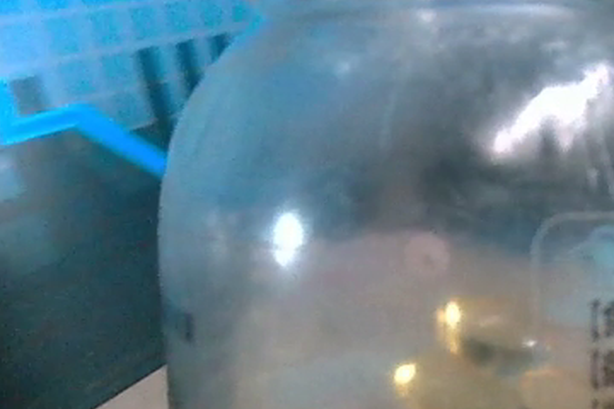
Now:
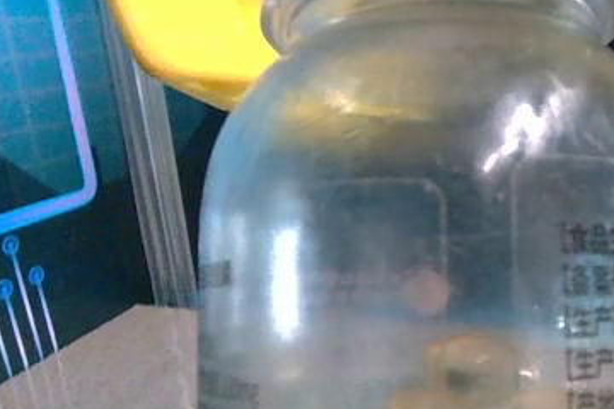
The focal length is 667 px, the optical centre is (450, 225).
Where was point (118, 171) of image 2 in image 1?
hidden
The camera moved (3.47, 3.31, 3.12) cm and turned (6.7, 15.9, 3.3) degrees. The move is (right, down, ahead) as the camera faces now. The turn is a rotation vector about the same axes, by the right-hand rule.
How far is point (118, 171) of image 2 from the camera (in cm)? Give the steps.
In image 1: hidden, so can't triangulate
Estimated depth ≈ 76.8 cm
